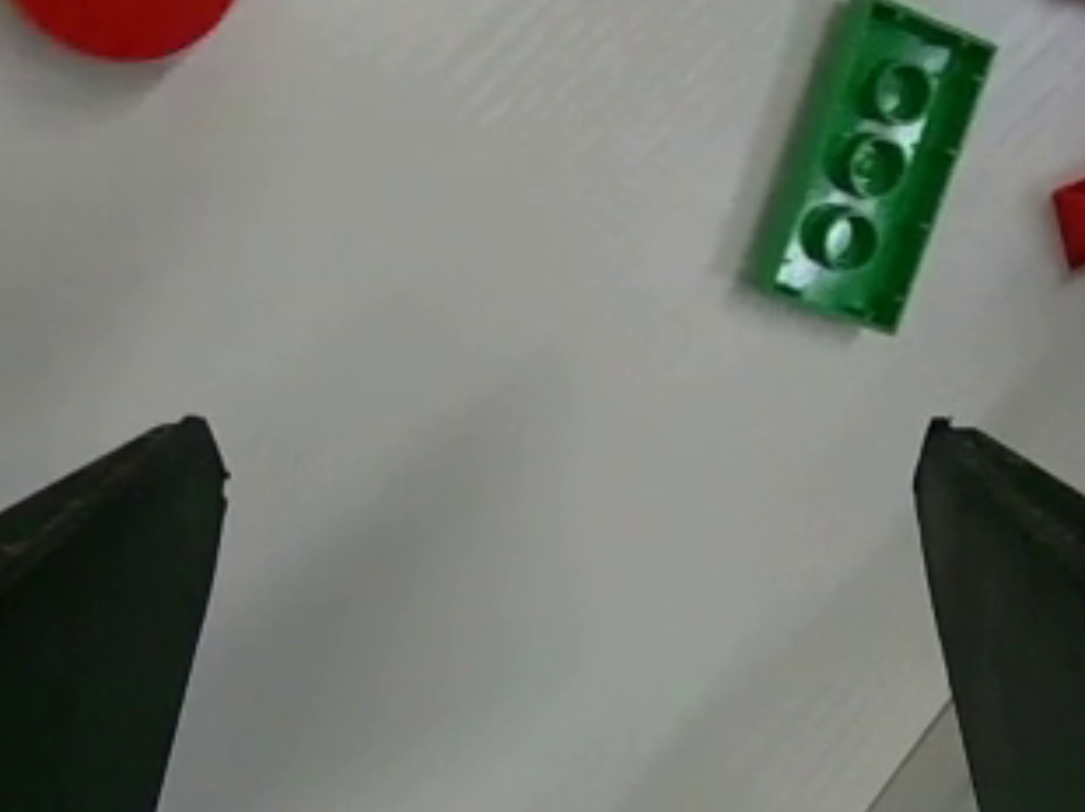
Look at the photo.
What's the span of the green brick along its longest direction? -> around 6.3 cm
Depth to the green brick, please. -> around 28.3 cm
